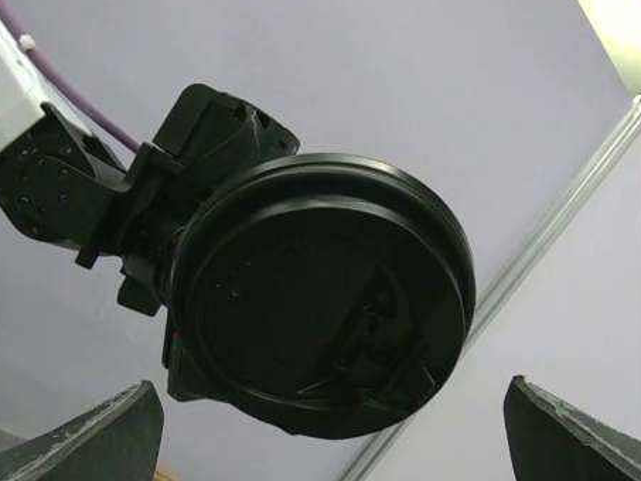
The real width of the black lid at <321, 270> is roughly 8.2 cm.
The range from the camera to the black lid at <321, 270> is 16.2 cm.
